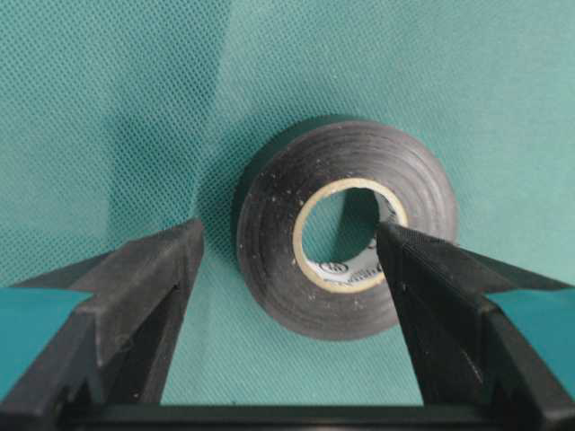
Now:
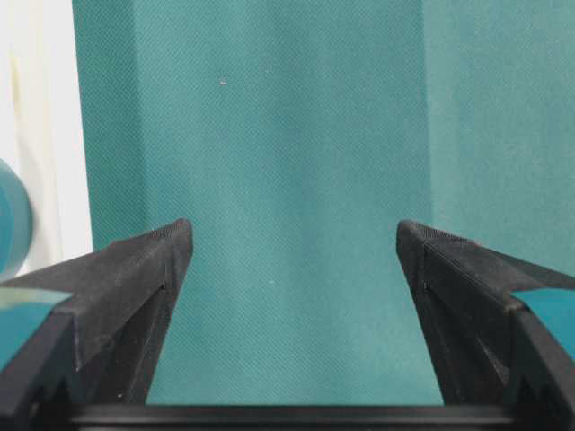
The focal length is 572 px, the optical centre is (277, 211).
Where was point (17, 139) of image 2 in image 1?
out of view
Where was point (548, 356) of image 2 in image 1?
on the gripper
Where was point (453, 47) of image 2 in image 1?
out of view
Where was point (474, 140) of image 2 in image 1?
out of view
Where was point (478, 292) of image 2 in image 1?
on the gripper
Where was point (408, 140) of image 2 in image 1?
out of view
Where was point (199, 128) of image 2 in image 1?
out of view
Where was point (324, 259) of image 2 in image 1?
out of view
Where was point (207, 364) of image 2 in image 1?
out of view
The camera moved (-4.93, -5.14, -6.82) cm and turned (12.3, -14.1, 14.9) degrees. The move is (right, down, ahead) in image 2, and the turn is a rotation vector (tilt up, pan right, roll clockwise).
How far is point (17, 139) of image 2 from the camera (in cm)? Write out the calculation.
In image 1: out of view, so can't triangulate
Depth by eye ≈ 24.1 cm
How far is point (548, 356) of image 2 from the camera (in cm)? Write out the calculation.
In image 1: it moves with the camera, so can't triangulate
Depth by eye ≈ 8.5 cm
